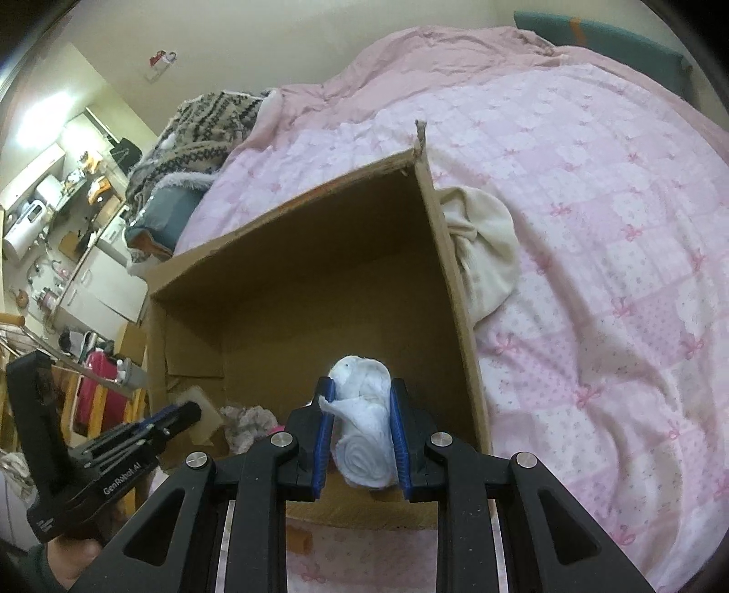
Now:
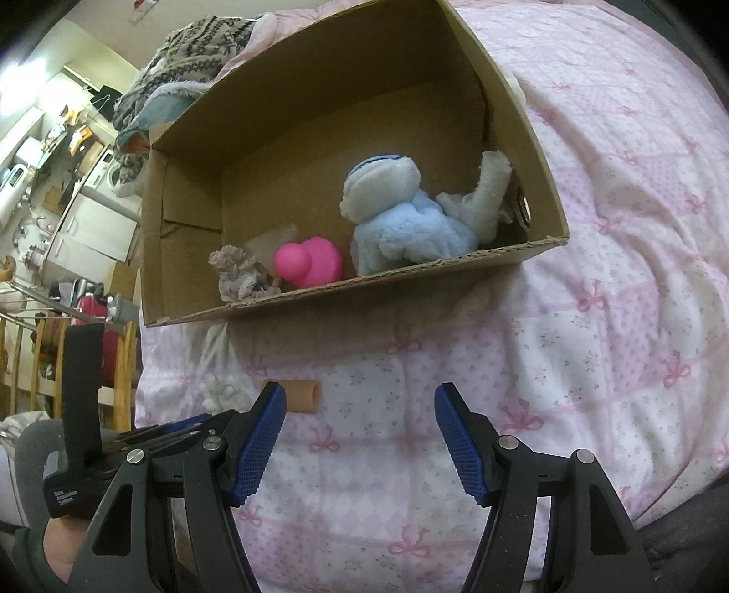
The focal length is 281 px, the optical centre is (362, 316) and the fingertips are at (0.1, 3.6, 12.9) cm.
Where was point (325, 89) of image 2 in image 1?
[313, 259]
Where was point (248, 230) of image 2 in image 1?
[248, 384]
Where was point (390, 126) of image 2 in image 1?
[377, 303]
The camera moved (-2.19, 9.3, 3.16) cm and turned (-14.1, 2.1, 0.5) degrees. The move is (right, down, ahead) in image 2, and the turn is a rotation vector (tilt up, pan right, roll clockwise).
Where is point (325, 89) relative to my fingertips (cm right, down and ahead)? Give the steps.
Match in image 1: (313, 259)
Lens distortion: too large to triangulate
Depth by eye ~ 18.1 cm
Right of the camera ~ -3.2 cm
Down from the camera ~ -19.4 cm
From the fingertips = (right, down, depth) - fingertips = (-3.2, -19.4, 18.1) - (0.1, 3.6, 12.9) = (-3.3, -23.0, 5.2) cm
Would the fingertips close on that exact spot? no
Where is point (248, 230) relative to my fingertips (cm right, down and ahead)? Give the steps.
Match in image 1: (248, 384)
Lens distortion: too large to triangulate
Depth by eye ~ 25.8 cm
Right of the camera ~ -11.4 cm
Down from the camera ~ -8.7 cm
From the fingertips = (right, down, depth) - fingertips = (-11.4, -8.7, 25.8) - (0.1, 3.6, 12.9) = (-11.5, -12.3, 12.9) cm
Would the fingertips close on that exact spot? no
